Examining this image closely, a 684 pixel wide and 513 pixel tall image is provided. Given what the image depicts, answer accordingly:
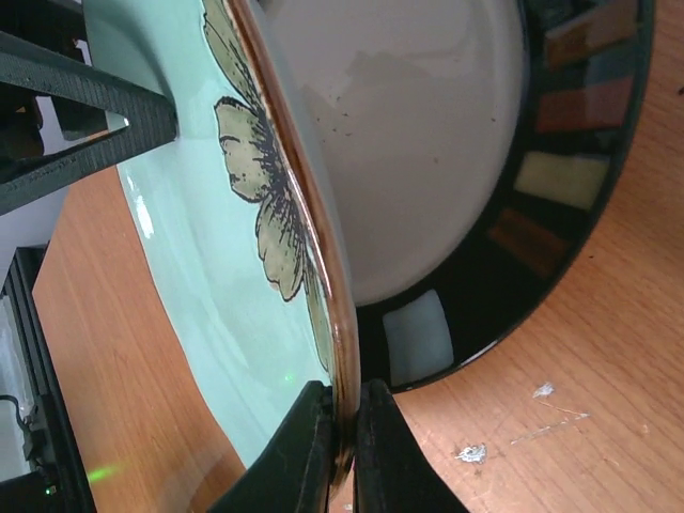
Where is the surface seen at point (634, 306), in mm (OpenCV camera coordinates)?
(91, 16, 129)

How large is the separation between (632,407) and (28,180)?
0.213 m

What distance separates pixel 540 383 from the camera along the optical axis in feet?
0.476

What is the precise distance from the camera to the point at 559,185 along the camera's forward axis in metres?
0.138

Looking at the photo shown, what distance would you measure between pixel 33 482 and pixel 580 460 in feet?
1.465

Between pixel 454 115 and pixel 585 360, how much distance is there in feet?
0.324

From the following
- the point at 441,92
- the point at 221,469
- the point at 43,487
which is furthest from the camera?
the point at 43,487

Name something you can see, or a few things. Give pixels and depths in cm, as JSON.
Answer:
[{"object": "dark plate", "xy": [428, 139], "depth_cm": 16.6}]

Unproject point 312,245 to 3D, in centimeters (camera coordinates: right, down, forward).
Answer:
(-0.5, -0.2, 7.1)

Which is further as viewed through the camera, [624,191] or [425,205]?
[425,205]

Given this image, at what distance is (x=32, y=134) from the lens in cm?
16.4

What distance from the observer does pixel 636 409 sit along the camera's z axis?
128 mm

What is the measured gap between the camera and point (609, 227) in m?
0.134

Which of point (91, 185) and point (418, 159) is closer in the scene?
point (418, 159)

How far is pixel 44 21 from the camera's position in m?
0.177

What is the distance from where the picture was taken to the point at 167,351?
11.73 inches

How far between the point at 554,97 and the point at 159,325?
0.932ft

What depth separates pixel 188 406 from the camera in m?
0.278
